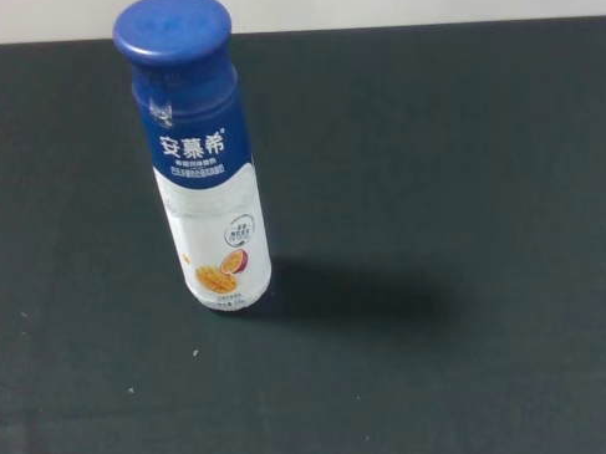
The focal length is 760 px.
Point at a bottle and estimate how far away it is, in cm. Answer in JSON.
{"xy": [172, 36], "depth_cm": 31.9}
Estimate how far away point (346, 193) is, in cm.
52.7
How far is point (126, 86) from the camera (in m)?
0.606
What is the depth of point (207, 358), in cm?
43.5
